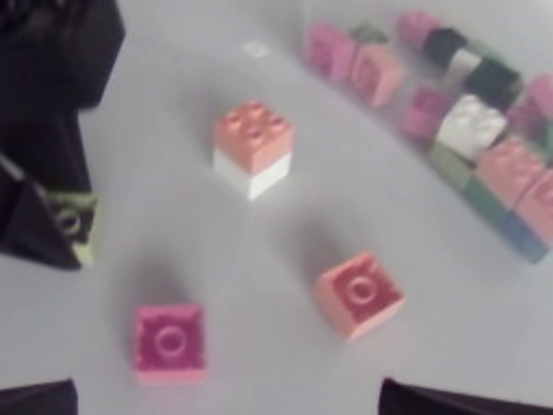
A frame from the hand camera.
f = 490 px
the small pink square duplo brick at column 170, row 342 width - 1.2 in
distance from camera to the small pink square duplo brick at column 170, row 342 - 8.6 in
